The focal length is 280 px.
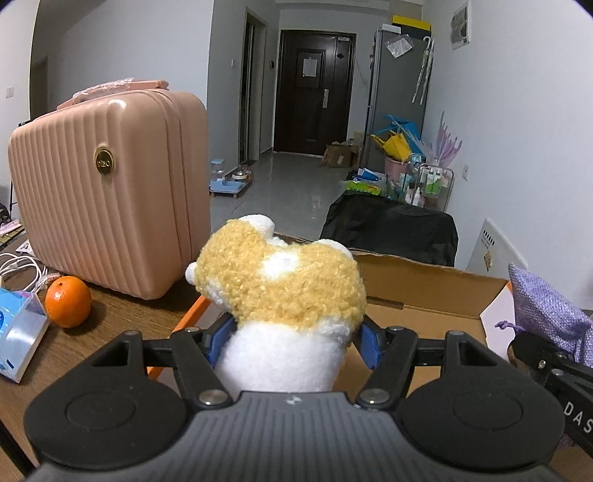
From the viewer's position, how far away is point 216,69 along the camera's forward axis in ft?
7.167

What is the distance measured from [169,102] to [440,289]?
37.4 centimetres

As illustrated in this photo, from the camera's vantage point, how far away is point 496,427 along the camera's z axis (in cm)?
3.9

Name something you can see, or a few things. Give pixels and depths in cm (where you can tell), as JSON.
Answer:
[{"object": "pouch", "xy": [548, 311]}, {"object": "open cardboard box", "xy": [418, 292], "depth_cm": 32.1}, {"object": "pink ribbed suitcase", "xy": [108, 196], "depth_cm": 22.4}, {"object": "blue tissue pack", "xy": [18, 333]}]

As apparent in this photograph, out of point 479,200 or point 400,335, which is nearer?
point 400,335

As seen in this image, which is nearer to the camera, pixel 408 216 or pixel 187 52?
pixel 408 216

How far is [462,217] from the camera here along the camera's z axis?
1.400m

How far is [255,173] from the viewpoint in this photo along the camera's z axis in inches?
133.12

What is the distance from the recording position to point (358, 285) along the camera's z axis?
12.5 centimetres

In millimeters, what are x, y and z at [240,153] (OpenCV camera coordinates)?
(-695, -1197, 3331)

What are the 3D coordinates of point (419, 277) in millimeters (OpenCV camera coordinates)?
(151, 35, 312)

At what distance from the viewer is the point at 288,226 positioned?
221.9 cm

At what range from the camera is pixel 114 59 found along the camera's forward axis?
77.74 inches

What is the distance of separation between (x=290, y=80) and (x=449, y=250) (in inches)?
160.81

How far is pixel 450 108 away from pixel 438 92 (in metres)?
0.400

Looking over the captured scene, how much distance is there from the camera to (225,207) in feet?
8.057

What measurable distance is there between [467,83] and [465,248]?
3.536 ft

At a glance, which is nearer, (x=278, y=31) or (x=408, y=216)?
(x=408, y=216)
